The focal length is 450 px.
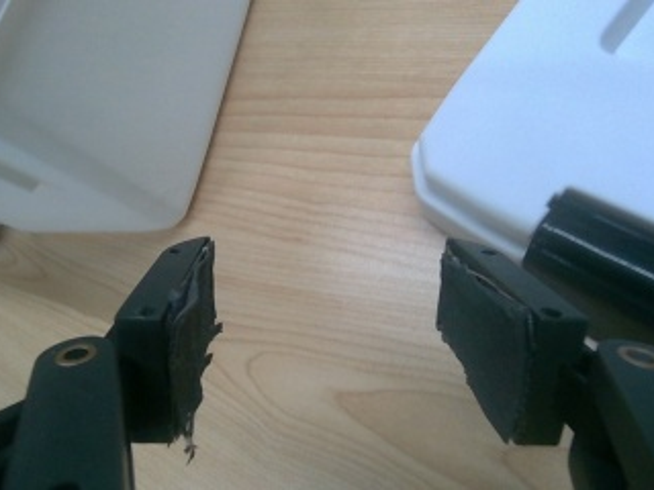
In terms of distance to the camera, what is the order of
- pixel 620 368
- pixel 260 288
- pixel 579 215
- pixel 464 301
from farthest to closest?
pixel 260 288, pixel 579 215, pixel 464 301, pixel 620 368

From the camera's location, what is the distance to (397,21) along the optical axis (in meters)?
0.222

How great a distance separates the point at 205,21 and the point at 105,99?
8.6cm

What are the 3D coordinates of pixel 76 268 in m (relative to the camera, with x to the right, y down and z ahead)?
(-0.153, 0.014, 0.258)

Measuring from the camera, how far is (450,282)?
0.096 m

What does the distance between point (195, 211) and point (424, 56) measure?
0.136 metres

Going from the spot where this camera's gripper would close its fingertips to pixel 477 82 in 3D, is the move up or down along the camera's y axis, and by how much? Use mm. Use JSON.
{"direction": "up", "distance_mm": 62}

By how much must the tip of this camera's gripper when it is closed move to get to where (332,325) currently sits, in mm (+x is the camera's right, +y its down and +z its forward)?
(3, 26, 65)

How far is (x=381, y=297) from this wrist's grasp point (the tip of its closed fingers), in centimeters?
6.7

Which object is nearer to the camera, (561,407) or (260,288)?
(561,407)

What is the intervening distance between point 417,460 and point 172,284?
0.112 metres

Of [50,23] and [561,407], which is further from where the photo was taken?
[50,23]

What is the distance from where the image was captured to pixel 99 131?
17.3 centimetres

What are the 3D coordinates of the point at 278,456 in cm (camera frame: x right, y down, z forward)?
(-1.9, 8.1, 16.8)

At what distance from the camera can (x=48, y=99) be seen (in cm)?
15.1

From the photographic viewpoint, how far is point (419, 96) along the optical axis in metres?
0.200

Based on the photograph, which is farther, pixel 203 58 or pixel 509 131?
pixel 203 58

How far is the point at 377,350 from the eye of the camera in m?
0.168

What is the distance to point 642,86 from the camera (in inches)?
5.31

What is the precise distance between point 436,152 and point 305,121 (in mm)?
90

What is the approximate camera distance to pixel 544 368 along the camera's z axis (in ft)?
0.237

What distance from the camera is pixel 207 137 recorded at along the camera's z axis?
0.238m

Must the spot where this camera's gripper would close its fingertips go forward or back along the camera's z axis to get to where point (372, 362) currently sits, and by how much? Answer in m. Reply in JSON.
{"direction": "forward", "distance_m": 0.054}

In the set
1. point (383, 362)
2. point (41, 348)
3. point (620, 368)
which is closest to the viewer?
point (620, 368)

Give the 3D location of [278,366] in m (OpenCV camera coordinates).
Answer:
(-0.020, 0.050, 0.181)

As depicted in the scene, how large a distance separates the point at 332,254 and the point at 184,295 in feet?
0.379

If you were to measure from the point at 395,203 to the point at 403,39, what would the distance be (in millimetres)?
87
